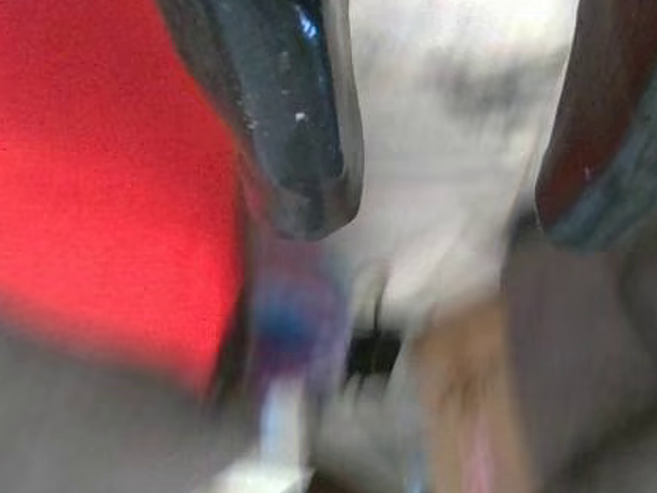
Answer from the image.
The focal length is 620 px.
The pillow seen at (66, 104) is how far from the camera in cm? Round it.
I'd estimate 32 cm.
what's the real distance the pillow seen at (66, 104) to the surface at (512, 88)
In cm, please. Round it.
About 67 cm, straight-line.
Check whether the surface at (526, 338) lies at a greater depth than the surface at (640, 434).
yes
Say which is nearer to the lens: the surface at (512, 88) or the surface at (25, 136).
The surface at (25, 136) is nearer the lens.
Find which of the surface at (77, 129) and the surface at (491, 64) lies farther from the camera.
The surface at (491, 64) is the more distant one.
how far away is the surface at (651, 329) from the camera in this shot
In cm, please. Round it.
I'd say 77 cm.
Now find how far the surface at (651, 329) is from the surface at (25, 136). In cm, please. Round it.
It comes to 75 cm.
